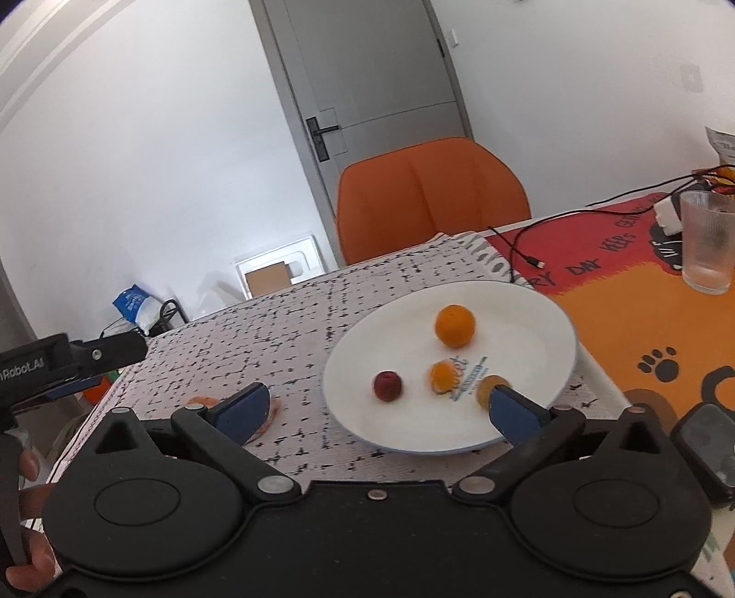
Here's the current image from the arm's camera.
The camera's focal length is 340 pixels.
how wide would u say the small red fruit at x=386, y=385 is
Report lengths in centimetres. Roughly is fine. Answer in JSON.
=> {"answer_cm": 2}
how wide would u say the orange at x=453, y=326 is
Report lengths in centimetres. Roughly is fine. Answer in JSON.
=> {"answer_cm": 4}
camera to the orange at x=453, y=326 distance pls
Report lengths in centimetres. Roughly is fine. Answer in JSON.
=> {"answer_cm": 29}
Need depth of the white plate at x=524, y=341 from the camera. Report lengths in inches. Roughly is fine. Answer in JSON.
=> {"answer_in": 11}
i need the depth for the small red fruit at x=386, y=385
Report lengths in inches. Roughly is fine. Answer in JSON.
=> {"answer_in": 11}
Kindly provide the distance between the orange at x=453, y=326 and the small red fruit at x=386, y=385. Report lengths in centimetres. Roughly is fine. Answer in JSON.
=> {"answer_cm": 8}
